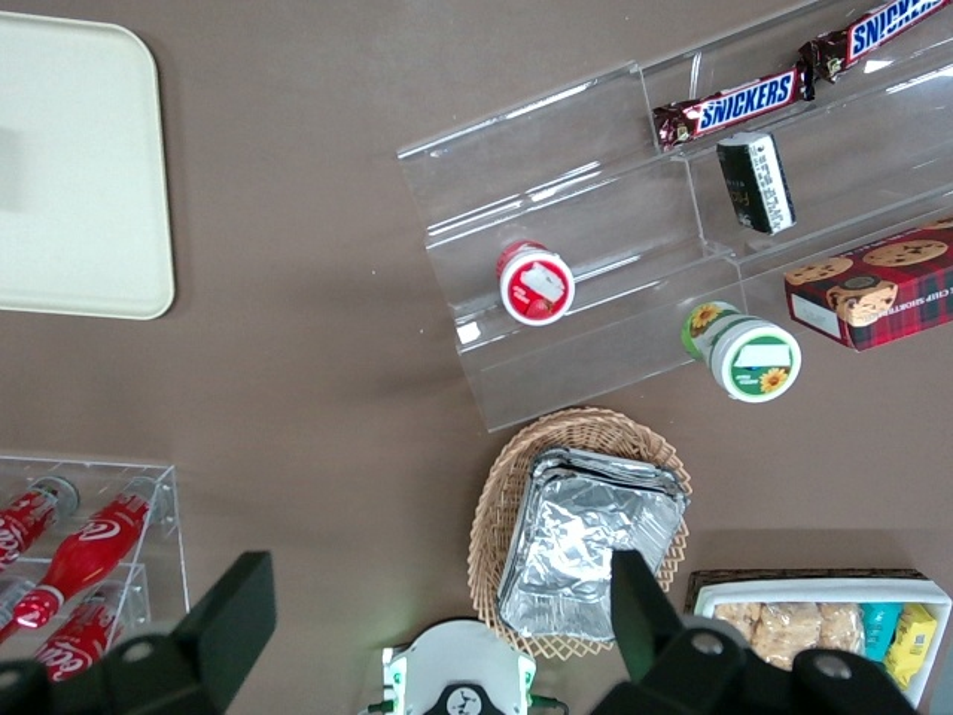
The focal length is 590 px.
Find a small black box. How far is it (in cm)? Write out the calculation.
Pixel: (752, 170)
Edges: (741, 133), (772, 232)
Size in pixels = √((772 − 741)² + (232 − 133)²) = 104 px
Physical size ≈ 7.6 cm
Depth = focal length × physical size ÷ size in pixels = 590 × 7.6 ÷ 104 = 43.1 cm
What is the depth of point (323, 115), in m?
0.524
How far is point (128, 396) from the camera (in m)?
0.602
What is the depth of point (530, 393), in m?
0.530
